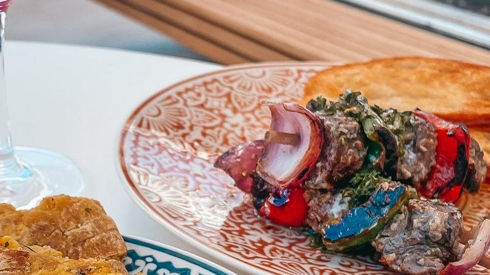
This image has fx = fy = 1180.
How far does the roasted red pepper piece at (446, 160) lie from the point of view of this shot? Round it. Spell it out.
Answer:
fifty-six centimetres
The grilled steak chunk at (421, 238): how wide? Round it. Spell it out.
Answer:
three centimetres
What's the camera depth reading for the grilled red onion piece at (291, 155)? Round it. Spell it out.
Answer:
fifty-four centimetres
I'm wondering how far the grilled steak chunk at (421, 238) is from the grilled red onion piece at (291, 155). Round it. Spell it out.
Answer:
seven centimetres
